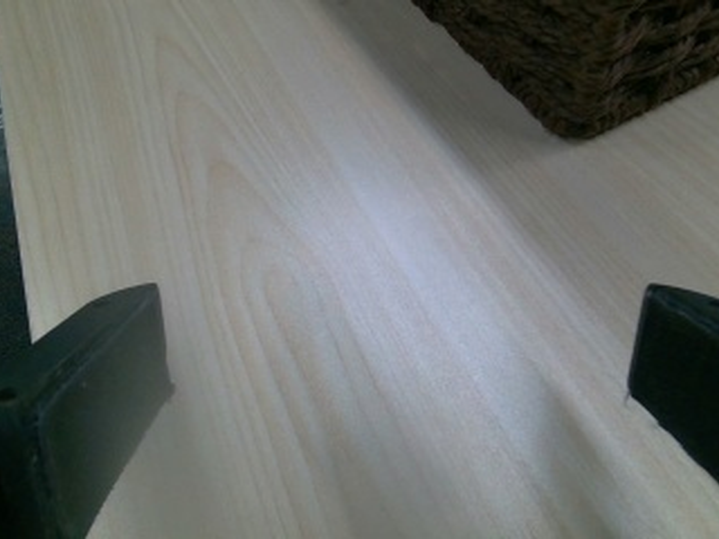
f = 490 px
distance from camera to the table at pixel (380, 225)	0.153 m
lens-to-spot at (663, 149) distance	0.158 m
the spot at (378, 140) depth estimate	0.171 m
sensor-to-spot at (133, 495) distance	0.120 m
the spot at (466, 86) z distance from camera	0.180 m
